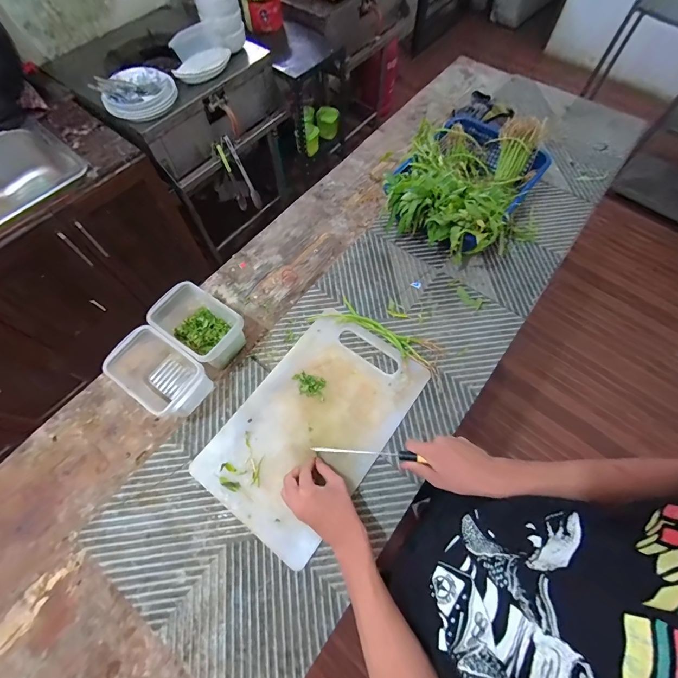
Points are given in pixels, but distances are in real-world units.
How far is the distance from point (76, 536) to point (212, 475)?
228 millimetres

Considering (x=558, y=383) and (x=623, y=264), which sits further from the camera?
(x=623, y=264)

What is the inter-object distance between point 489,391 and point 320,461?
1201mm

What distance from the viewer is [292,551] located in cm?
53.0

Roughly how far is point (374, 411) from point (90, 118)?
1318 mm

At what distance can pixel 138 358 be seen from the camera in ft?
2.202

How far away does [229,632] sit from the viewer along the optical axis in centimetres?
49.6

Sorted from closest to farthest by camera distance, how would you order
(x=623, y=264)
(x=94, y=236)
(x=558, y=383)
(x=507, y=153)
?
(x=507, y=153), (x=94, y=236), (x=558, y=383), (x=623, y=264)

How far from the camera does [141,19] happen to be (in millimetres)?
1350

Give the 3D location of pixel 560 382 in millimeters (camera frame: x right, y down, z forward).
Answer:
(1066, 208, 1650)

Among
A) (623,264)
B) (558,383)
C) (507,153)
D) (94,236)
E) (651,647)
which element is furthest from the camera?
(623,264)

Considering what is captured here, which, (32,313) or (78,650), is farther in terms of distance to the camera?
(32,313)

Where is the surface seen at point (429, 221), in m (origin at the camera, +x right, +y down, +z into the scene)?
(0.179, -0.233, 0.678)

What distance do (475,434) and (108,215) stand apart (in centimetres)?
158.3

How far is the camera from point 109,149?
3.551 feet

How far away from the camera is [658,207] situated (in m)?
2.053

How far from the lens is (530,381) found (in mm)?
1642

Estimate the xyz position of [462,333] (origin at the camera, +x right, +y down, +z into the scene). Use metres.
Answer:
(0.250, -0.011, 0.690)

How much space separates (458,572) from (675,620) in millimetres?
238

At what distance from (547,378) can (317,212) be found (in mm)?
1424

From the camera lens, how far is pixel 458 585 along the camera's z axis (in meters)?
0.398

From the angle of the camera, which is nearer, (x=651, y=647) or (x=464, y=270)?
(x=651, y=647)

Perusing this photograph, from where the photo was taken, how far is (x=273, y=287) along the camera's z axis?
29.47 inches
